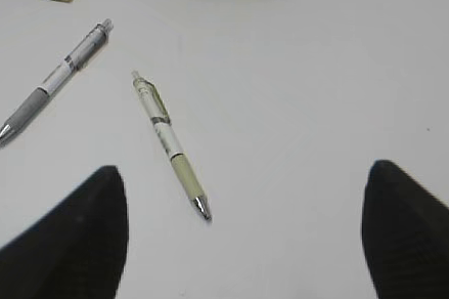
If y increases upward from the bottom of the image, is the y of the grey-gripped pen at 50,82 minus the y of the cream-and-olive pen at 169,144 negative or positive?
Positive.
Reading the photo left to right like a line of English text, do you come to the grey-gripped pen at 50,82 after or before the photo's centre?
Before.
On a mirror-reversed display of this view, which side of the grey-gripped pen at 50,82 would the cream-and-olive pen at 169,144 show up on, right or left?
Left.
